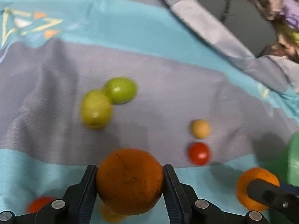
1. Teleop here, how wide is the dark orange at column 129, row 181 so I can set the jaws?
A) 0.4 inches B) 1.5 inches C) 0.7 inches
B) 1.5 inches
2. depth of the beige round fruit at column 199, row 128
A) 9.1 inches B) 17.6 inches
A) 9.1 inches
3. How far apart, point to point, are the dark orange at column 129, row 181 and the beige round fruit at column 199, row 128?
A) 3.9 inches B) 1.4 inches C) 2.4 inches D) 6.5 inches
D) 6.5 inches
